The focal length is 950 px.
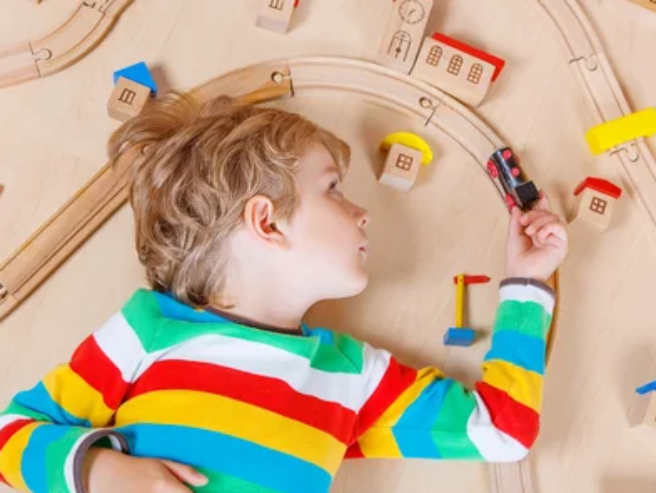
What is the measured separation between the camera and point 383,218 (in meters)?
1.21

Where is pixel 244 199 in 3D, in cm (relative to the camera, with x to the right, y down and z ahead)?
(-9, -5, 102)

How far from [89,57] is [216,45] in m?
0.17

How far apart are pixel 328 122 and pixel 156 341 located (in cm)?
39

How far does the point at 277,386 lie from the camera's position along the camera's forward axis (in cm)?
100

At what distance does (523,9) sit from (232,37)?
0.40m

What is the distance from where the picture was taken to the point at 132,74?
1.21m

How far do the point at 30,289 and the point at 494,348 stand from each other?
56 cm

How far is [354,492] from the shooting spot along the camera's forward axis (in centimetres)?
112

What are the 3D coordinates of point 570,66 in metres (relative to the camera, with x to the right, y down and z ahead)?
(0.32, -0.24, 1.28)

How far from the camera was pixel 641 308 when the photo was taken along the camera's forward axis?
3.94 ft

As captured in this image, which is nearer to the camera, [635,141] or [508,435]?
[508,435]

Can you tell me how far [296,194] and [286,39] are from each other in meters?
0.33

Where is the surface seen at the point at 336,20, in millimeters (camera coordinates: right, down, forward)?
(11, -302, 1283)

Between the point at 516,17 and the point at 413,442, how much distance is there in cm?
60

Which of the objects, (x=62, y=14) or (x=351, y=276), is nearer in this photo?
(x=351, y=276)

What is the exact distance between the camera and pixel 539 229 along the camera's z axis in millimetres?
1122

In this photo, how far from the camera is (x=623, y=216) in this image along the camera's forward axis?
1.23m

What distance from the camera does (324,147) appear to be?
3.52 feet

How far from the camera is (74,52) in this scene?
1.24 metres

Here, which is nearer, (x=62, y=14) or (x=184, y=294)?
(x=184, y=294)
